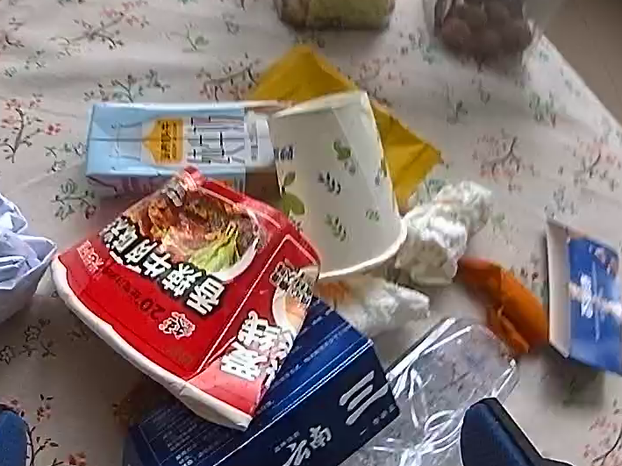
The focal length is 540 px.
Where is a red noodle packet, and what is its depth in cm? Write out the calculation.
Location: (203, 286)
Edge pixels: (134, 364), (258, 201)
Span in pixels = √((258 - 134)² + (364 - 201)²) = 205 px
True span ≈ 8.5 cm
Distance from the camera = focal length · true span / span in pixels = 540 · 8.5 / 205 = 22.4 cm
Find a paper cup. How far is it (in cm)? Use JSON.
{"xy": [336, 180], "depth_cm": 24.6}
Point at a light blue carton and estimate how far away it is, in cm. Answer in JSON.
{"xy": [168, 139], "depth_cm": 29.9}
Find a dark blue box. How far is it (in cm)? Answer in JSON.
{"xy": [254, 461], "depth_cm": 19.9}
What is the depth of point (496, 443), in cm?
9.6
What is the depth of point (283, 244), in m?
0.226
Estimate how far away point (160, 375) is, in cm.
19.6
